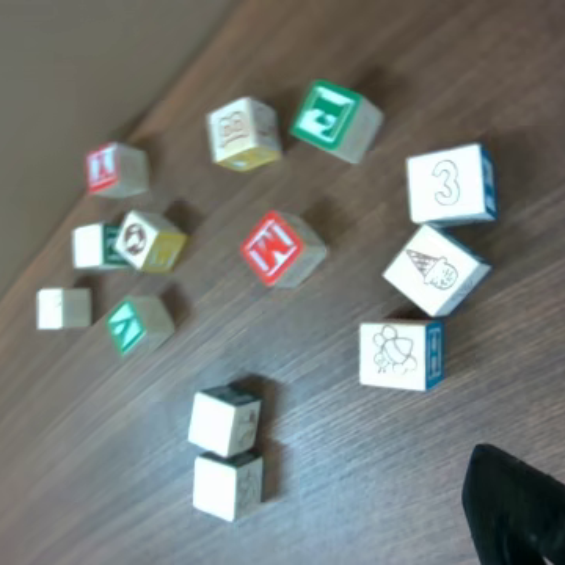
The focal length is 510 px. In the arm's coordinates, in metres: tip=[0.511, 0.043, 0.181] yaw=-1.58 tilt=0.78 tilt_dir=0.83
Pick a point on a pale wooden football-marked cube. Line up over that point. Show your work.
Pale wooden football-marked cube: pixel (435, 272)
Where the gripper would land: (443, 374)
Offset right in the picture ≈ 0.001 m
Offset up in the picture ≈ 0.047 m
Picture right, in the arm's axes = (cos(yaw), sin(yaw)) = (cos(-1.58), sin(-1.58)) = (-0.009, -1.000)
Picture up, in the arm's axes = (-sin(yaw), cos(yaw)) = (1.000, -0.009)
Move = offset right × picture right + offset up × picture up = 0.001 × (-0.009, -1.000) + 0.047 × (1.000, -0.009) = (0.047, -0.001) m
New position = tip + move = (0.511, 0.043) + (0.047, -0.001) = (0.558, 0.042) m
Distance to move = √(0.047² + (-0.001)²) = 0.047 m
Lined up already (within 0.02 m)? 0.047 ≥ 0.02, so no
